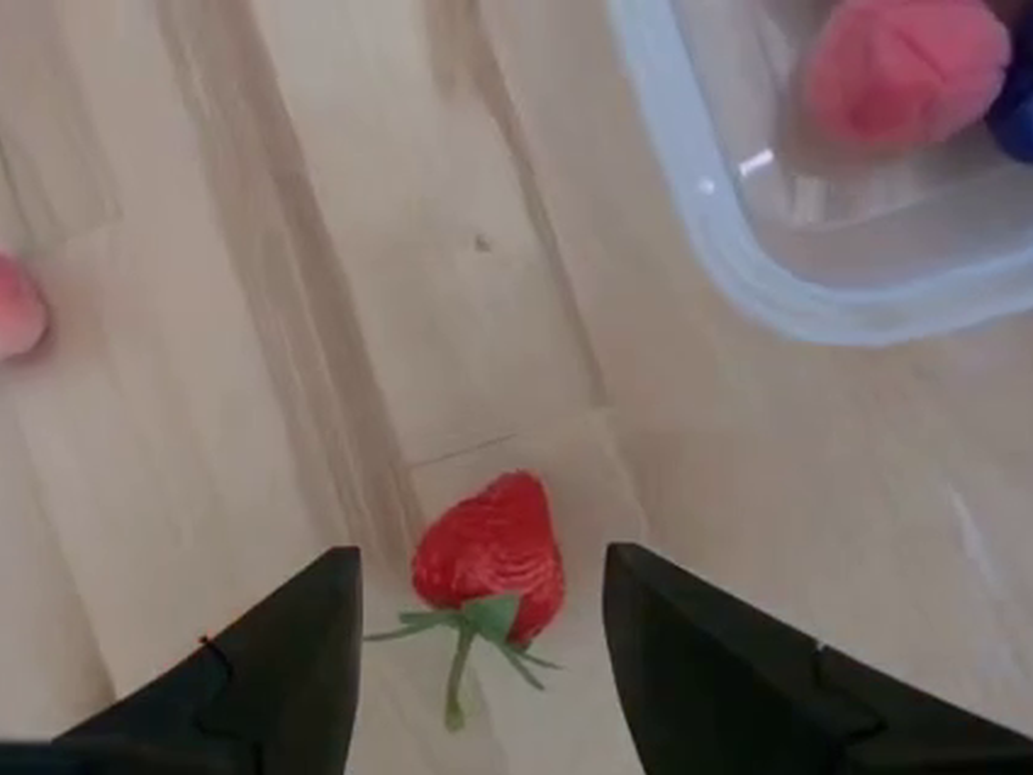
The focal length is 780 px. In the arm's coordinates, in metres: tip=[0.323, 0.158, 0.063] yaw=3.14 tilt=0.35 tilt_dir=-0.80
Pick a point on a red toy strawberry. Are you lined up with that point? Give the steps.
Red toy strawberry: at (490, 559)
Spot straight below the gripper: (520, 506)
Error right in the image ~ -0.005 m
Error up in the image ~ -0.009 m
Image right, in the arm's axes = (cos(yaw), sin(yaw)) = (cos(3.14), sin(3.14)) = (-1.000, 0.002)
Image up, in the arm's axes = (-sin(yaw), cos(yaw)) = (-0.002, -1.000)
Move = error right * image right + error up * image up = -0.005 * (-1.000, 0.002) + (-0.009) * (-0.002, -1.000) = (0.005, 0.009) m
Goal = tip + move = (0.323, 0.158) + (0.005, 0.009) = (0.328, 0.167) m
Distance to move = sqrt(0.005**2 + 0.009**2) = 0.010 m
Lined up (within 0.02 m)? 0.010 < 0.02, so yes
